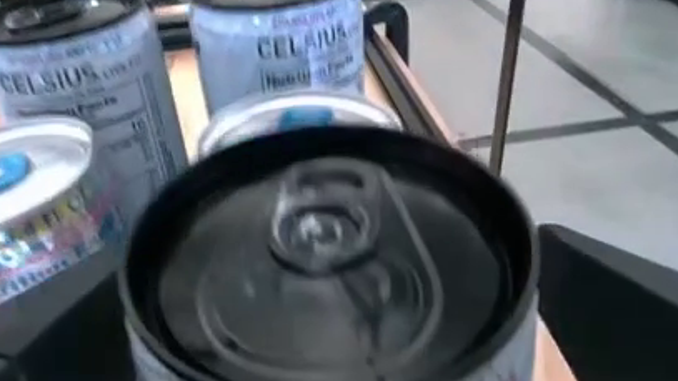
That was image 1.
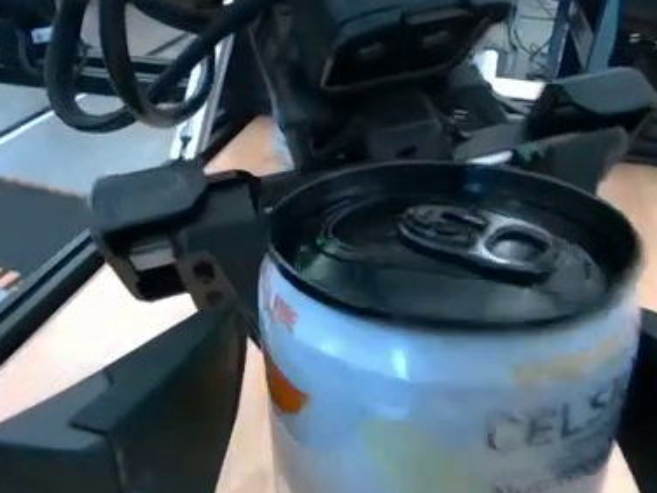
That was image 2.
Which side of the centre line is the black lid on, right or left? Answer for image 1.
left
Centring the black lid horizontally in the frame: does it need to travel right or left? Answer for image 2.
left
